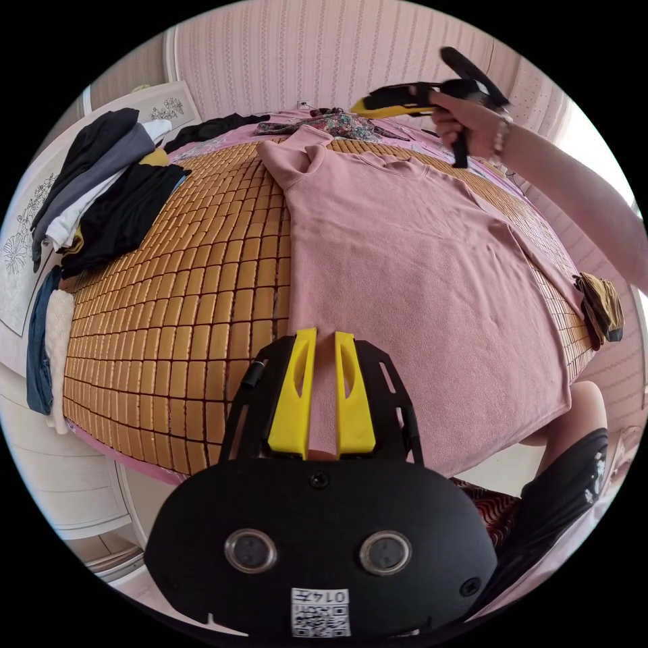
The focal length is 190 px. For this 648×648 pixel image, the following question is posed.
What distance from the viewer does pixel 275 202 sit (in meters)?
0.325

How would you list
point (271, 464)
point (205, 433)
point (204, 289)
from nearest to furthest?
point (271, 464), point (205, 433), point (204, 289)

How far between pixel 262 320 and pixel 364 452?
0.201 metres

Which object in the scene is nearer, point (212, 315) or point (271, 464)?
point (271, 464)

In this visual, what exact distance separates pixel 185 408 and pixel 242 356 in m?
0.104

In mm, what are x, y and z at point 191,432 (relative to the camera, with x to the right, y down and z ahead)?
(-164, 124, 174)

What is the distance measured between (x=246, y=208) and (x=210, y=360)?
0.304 meters

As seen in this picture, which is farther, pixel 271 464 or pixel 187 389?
pixel 187 389

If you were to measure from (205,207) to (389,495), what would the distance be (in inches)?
20.64

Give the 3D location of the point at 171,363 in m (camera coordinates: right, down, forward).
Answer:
(-0.211, 0.046, 0.202)

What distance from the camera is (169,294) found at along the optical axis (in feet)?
0.779

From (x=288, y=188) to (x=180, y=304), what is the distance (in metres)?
0.301

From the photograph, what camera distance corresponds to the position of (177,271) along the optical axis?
0.254 m

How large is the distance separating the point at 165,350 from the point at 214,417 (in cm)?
12.3

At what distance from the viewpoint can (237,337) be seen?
220 mm

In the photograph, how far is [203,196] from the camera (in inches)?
13.50

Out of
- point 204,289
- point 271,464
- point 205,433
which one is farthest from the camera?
point 204,289

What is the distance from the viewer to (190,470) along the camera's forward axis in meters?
0.154

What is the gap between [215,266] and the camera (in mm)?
258

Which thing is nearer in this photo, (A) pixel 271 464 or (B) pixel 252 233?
(A) pixel 271 464

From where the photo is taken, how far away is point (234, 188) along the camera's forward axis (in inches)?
13.82

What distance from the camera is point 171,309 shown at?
0.229m

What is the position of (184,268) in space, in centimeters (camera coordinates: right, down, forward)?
(-23.9, -10.2, 25.5)
